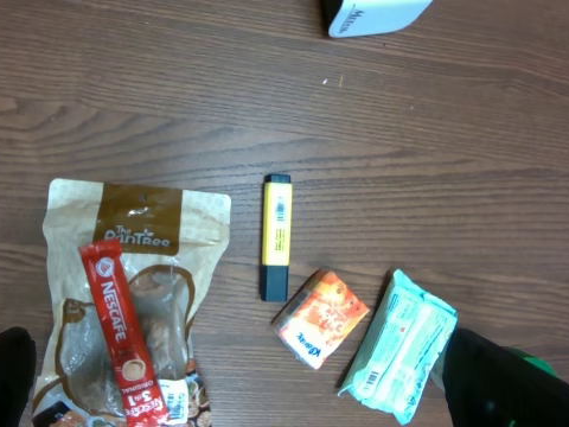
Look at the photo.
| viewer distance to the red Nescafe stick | 0.30 m |
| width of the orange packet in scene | 0.08 m |
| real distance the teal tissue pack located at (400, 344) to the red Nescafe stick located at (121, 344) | 0.25 m |
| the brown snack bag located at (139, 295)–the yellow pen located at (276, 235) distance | 0.13 m |
